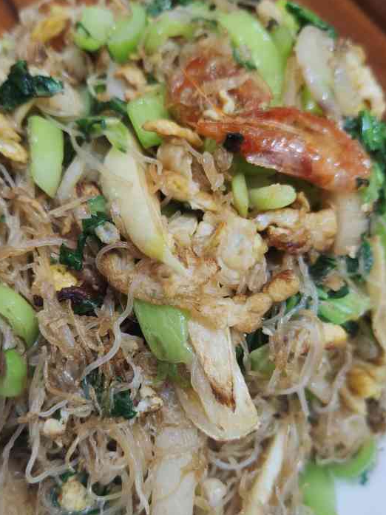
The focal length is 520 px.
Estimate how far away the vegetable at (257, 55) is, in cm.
16.3
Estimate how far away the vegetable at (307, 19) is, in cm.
19.1
